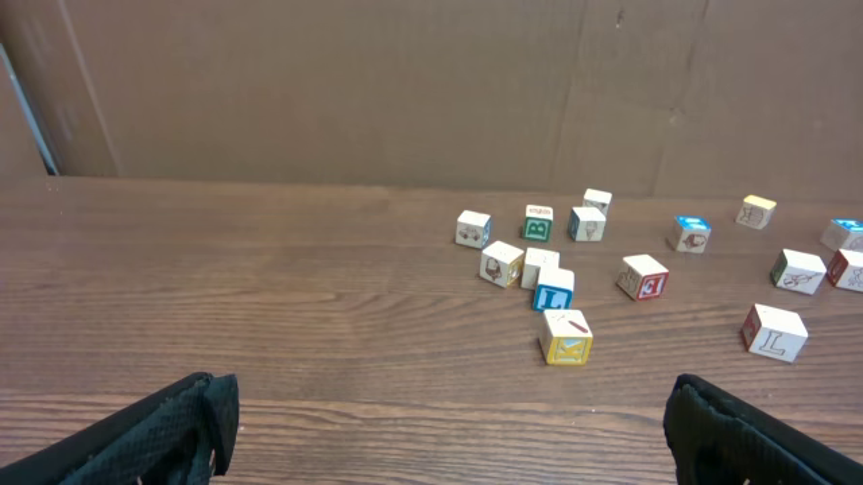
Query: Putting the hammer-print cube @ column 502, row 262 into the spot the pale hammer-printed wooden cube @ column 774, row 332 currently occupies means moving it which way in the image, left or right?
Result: Right.
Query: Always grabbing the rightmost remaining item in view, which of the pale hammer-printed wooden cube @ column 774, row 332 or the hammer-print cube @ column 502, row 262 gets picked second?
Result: The hammer-print cube.
